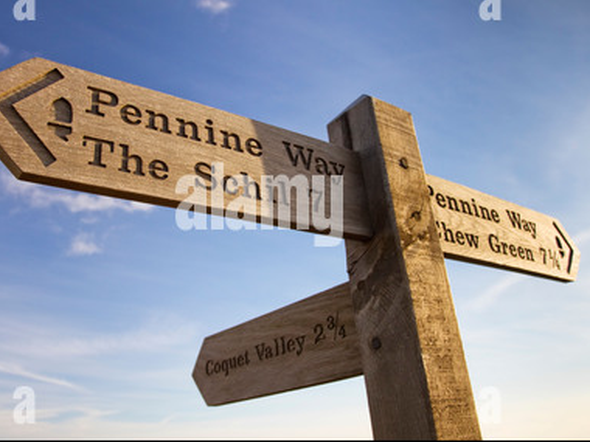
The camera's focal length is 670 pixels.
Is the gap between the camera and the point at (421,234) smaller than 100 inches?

Yes

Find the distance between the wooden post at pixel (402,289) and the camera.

About 41.7 inches

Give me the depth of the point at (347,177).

About 45.1 inches

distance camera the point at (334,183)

About 44.0 inches

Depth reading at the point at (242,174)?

About 40.2 inches

